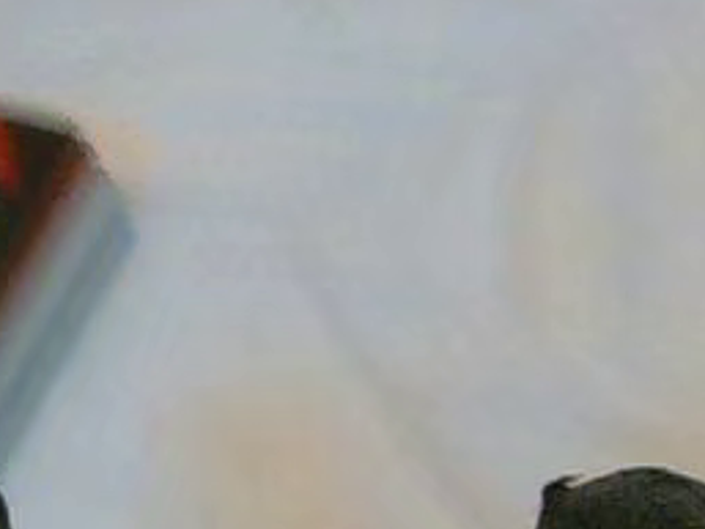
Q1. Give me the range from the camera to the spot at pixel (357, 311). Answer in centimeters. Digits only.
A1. 16.4

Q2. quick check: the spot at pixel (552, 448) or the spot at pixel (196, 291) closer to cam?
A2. spot at pixel (552, 448)

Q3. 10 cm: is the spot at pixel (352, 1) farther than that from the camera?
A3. yes

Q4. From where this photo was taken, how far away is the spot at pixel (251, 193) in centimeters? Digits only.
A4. 18.4

